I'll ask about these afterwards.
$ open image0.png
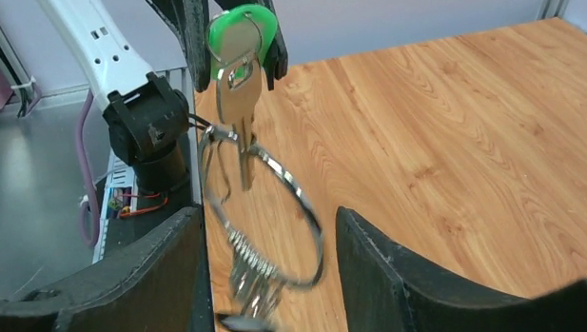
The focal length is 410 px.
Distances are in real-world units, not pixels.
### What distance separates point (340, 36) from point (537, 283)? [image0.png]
About 54.2 cm

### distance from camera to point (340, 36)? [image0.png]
About 78.4 cm

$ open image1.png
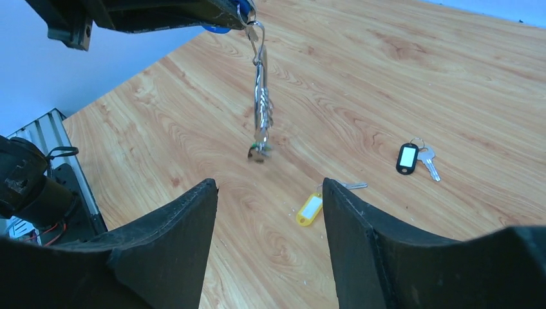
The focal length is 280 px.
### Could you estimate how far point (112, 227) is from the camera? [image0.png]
About 48.4 cm

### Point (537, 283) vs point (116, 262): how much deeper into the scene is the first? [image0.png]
About 31.8 cm

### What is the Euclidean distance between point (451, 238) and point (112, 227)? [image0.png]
About 39.3 cm

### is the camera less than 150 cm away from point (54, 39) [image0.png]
Yes

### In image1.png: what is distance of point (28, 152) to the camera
About 34.4 cm

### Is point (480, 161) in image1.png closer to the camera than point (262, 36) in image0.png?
No

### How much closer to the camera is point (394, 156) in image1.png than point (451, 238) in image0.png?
9.0 cm

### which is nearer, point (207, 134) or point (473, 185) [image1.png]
Point (473, 185)

